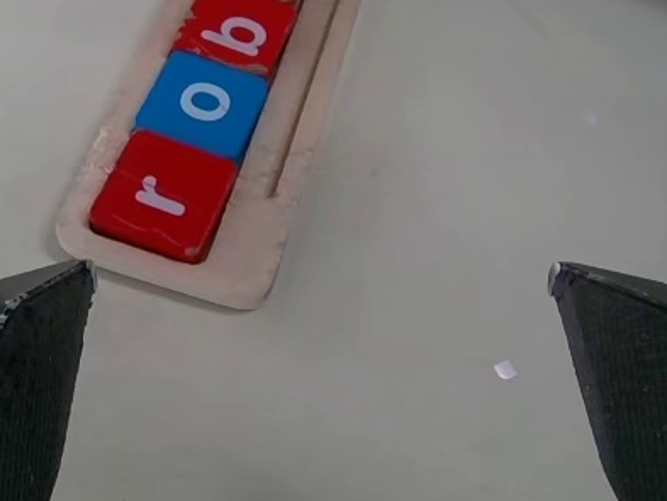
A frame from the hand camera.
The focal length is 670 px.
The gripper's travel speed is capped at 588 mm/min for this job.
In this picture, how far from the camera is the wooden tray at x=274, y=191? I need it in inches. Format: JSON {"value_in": 7.4}
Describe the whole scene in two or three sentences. A pale wooden tray lies on a light surface, holding red and blue tiles marked with white letters. Two dark gripper fingers reach in from the left and right edges. A small white scrap lies on the surface near the right finger.
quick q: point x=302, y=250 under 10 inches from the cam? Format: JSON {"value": true}
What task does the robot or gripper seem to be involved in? Handling letter tiles in a tray
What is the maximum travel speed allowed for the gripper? 588 mm/min
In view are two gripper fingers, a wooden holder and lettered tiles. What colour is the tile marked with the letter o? Blue
